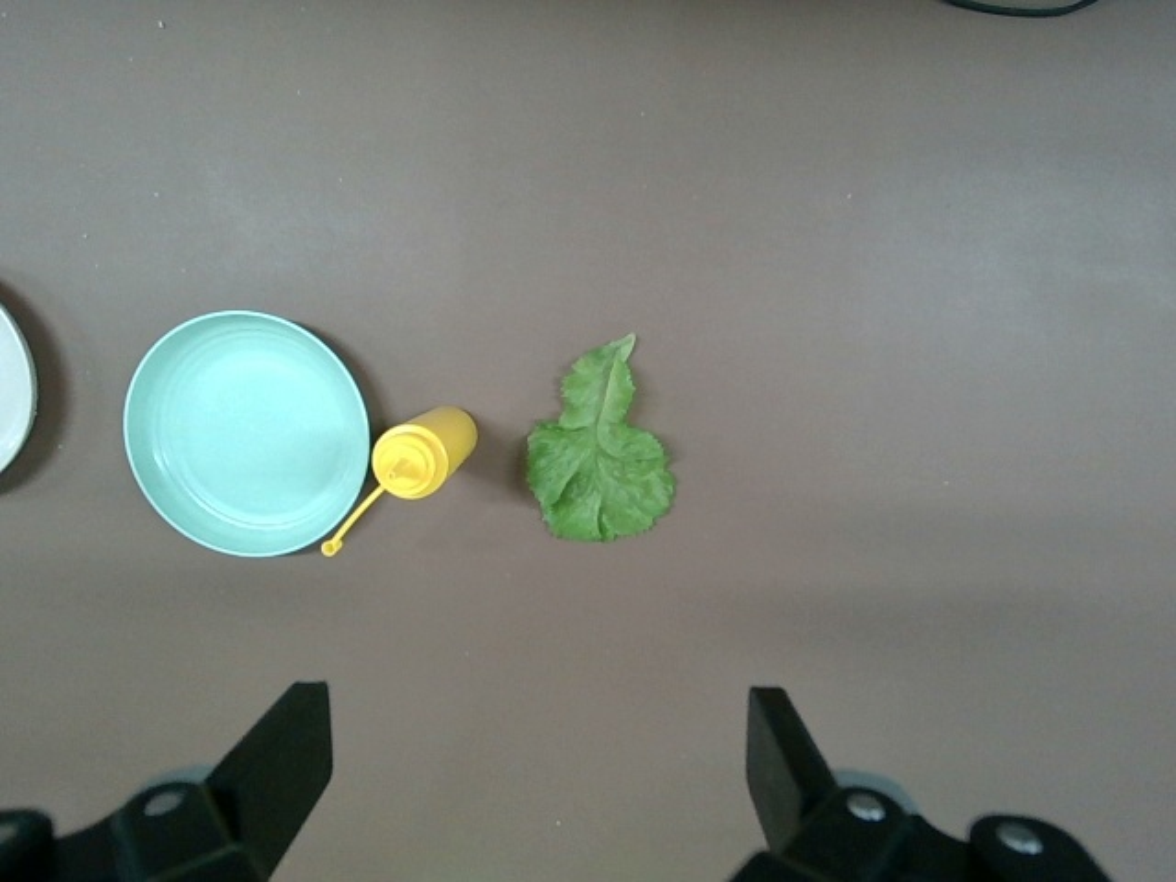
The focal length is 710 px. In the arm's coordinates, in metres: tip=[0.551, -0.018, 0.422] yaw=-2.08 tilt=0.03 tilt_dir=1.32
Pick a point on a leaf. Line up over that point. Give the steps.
Leaf: pixel (598, 473)
Going straight down, the gripper lands at: (588, 455)
Gap right in the image ≈ 0.007 m
Gap up in the image ≈ -0.015 m
Image right, in the arm's axes = (cos(yaw), sin(yaw)) = (cos(-2.08), sin(-2.08)) = (-0.487, -0.873)
Image up, in the arm's axes = (-sin(yaw), cos(yaw)) = (0.873, -0.487)
Move = gap right × image right + gap up × image up = 0.007 × (-0.487, -0.873) + (-0.015) × (0.873, -0.487) = (-0.017, 0.001) m
Goal = tip + move = (0.551, -0.018) + (-0.017, 0.001) = (0.534, -0.017) m
Length of the move = √((-0.017)² + 0.001²) = 0.017 m
Already lined up (within 0.02 m)? 0.017 < 0.02, so yes
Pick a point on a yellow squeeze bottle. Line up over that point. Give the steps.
Yellow squeeze bottle: pixel (423, 451)
Going straight down, the gripper lands at: (588, 455)
Gap right in the image ≈ -0.097 m
Gap up in the image ≈ 0.022 m
Image right, in the arm's axes = (cos(yaw), sin(yaw)) = (cos(-2.08), sin(-2.08)) = (-0.487, -0.873)
Image up, in the arm's axes = (-sin(yaw), cos(yaw)) = (0.873, -0.487)
Move = gap right × image right + gap up × image up = -0.097 × (-0.487, -0.873) + 0.022 × (0.873, -0.487) = (0.066, 0.074) m
Goal = tip + move = (0.551, -0.018) + (0.066, 0.074) = (0.617, 0.056) m
Length of the move = √(0.066² + 0.074²) = 0.099 m
Already lined up (within 0.02 m)? 0.099 ≥ 0.02, so no
